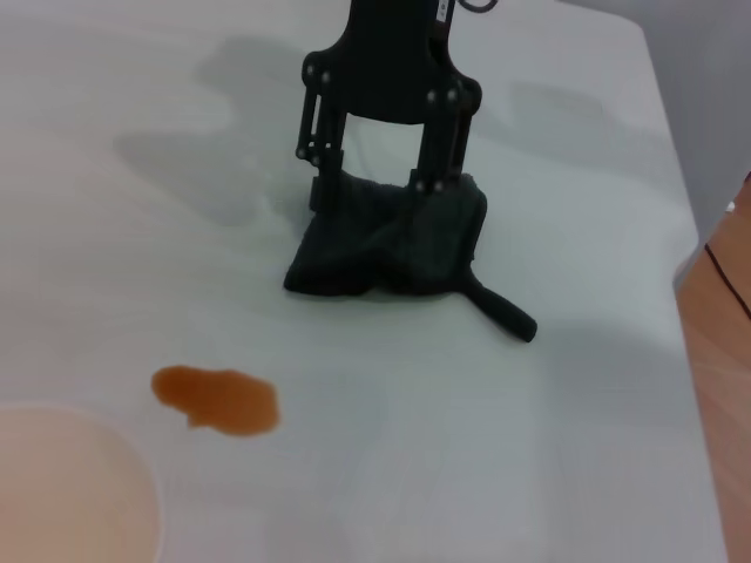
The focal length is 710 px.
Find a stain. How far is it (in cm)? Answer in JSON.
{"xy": [228, 401], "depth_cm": 30.8}
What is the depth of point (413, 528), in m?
0.278
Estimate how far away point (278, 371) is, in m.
0.325
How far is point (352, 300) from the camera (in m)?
0.368
